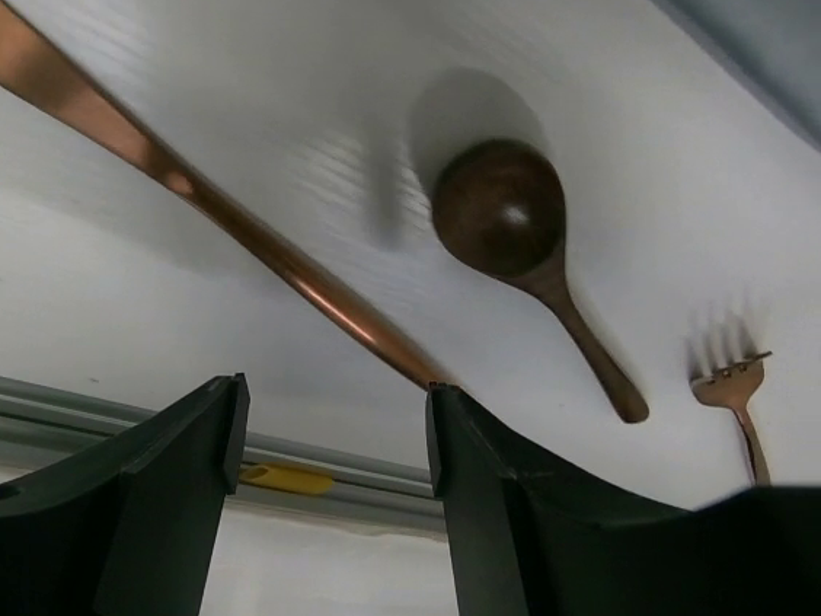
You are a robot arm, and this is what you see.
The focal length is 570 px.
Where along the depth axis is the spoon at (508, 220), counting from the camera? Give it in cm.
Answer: 14.0
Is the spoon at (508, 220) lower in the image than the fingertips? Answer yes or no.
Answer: No
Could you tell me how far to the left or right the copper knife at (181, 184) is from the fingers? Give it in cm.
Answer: 3.6 to the left
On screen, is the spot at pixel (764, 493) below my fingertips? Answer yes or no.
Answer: Yes
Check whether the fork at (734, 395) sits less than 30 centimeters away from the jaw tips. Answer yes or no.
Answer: Yes
